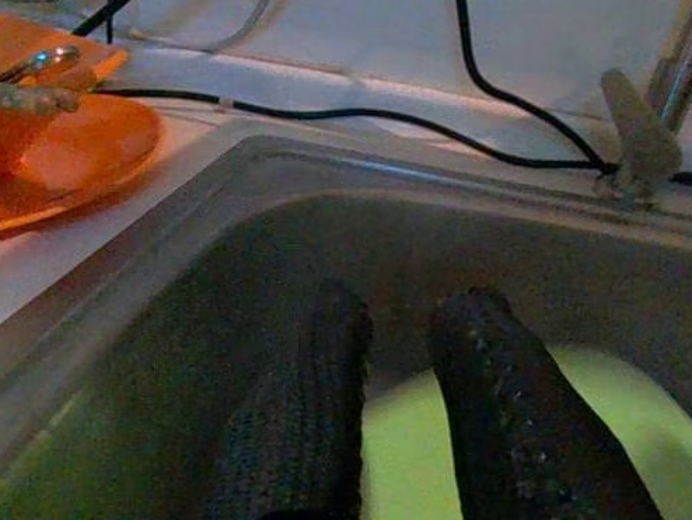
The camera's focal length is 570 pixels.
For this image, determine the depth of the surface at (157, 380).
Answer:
22 centimeters, roughly.
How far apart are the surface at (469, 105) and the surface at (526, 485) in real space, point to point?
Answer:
That's roughly 37 centimeters.
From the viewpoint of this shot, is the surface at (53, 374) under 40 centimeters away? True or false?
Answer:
true
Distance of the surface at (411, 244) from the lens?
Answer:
34 centimeters.
